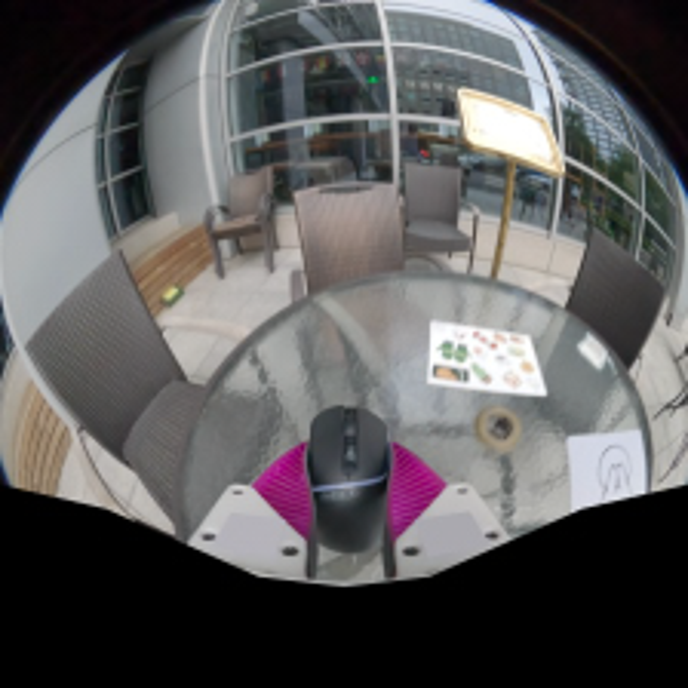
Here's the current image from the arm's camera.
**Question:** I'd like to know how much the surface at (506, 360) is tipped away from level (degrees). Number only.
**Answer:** 0

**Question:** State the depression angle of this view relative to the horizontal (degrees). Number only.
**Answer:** 42

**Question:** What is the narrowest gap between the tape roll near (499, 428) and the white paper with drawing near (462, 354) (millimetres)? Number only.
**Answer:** 34

